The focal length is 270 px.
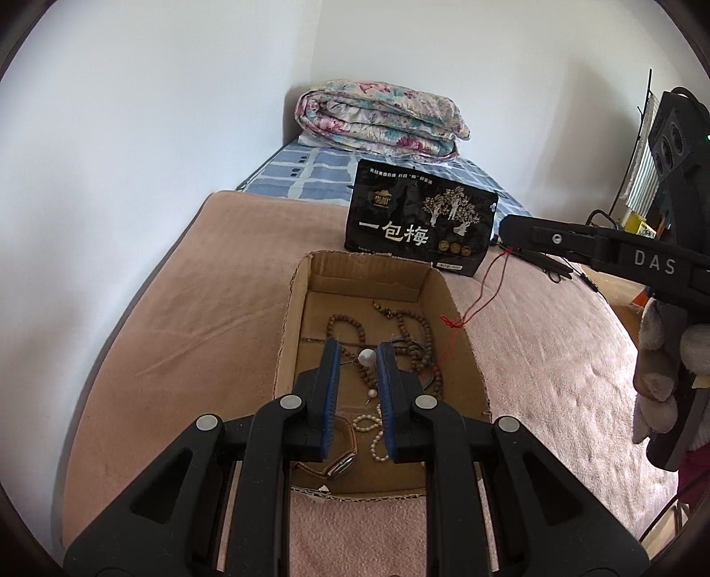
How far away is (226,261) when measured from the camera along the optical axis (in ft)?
1.238

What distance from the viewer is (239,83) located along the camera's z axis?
0.473m

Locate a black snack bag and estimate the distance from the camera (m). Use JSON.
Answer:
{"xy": [422, 222], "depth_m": 0.417}

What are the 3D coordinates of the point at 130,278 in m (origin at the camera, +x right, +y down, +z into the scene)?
(-0.311, -0.002, 0.284)

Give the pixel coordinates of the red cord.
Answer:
(484,289)

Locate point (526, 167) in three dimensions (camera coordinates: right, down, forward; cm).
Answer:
(119.6, -78.6, 152.7)

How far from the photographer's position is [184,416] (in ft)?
0.647

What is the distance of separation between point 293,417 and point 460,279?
42.3 centimetres

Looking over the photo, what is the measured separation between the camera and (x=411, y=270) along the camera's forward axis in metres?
0.345

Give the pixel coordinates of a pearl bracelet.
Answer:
(370,425)

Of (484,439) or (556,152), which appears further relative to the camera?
(556,152)

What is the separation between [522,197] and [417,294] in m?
1.845

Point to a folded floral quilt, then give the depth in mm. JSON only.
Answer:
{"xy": [377, 118], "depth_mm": 984}

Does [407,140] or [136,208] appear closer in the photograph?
[136,208]

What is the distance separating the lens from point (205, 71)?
0.325 m

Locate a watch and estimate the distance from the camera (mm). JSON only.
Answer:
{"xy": [337, 464], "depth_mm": 174}

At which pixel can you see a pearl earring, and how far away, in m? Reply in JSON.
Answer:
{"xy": [367, 357], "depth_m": 0.171}

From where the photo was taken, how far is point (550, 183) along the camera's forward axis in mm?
1575

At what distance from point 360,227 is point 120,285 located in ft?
1.196

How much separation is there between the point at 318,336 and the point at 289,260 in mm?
152

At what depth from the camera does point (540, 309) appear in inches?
16.32

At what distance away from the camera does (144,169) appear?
0.890 ft

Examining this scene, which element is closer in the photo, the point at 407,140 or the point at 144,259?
the point at 144,259
